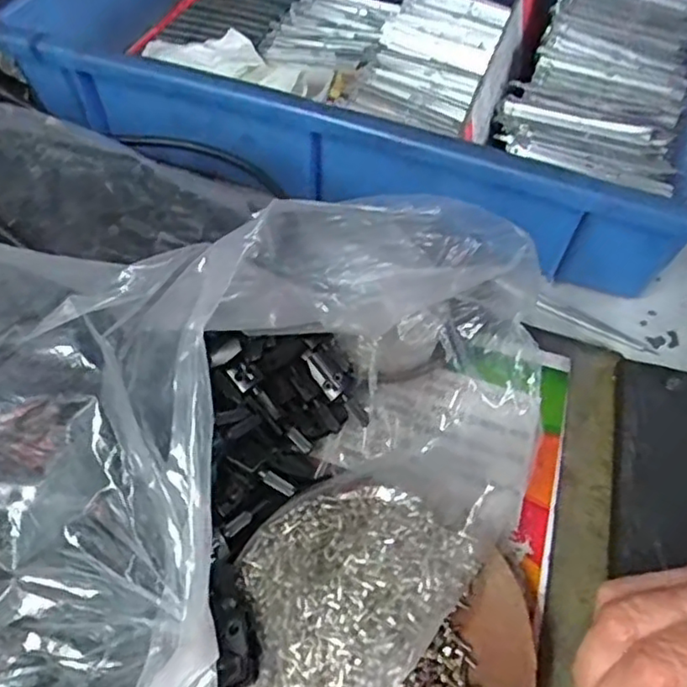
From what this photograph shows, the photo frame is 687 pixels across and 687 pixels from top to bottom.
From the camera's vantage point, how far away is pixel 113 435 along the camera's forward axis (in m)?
0.170

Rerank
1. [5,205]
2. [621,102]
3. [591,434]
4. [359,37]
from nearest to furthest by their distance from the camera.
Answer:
[5,205] < [591,434] < [621,102] < [359,37]

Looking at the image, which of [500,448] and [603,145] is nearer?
[500,448]

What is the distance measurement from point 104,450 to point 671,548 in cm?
23.6

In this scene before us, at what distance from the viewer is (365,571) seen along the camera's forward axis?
237 mm

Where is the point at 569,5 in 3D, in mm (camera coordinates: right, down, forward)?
(163, -245, 464)

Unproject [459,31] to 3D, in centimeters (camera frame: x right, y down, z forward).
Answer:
(8.6, -23.1, 47.1)

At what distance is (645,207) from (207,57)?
32.2cm

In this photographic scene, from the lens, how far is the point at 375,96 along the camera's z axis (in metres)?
0.425

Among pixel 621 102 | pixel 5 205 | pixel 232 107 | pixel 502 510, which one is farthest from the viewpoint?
pixel 621 102

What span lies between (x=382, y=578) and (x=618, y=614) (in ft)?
0.262

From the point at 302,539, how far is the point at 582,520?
0.422ft

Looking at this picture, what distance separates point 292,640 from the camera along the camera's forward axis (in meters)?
0.223

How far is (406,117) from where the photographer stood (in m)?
0.412

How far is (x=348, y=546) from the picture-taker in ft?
0.799

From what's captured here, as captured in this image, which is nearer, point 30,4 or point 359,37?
point 30,4

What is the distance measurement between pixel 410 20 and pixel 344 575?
0.412m

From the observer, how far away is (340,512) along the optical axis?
0.857 feet

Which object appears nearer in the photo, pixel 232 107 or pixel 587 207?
pixel 587 207

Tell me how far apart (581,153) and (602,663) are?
0.271 meters

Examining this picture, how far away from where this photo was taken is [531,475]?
29.7cm

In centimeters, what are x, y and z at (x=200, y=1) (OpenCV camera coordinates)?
(-12.3, -29.3, 53.4)

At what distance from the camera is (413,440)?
1.001ft
